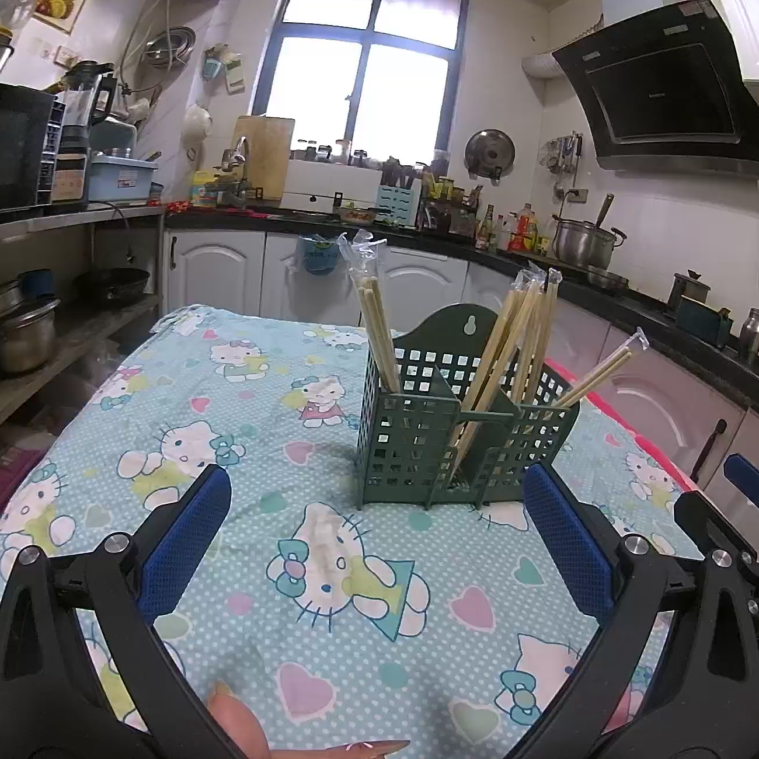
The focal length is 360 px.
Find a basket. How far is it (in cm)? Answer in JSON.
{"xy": [406, 452], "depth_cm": 26.4}
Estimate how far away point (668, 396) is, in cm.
49.9
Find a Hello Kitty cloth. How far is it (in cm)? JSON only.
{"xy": [438, 628], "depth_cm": 18.4}
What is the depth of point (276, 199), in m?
1.659
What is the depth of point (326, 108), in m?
1.607
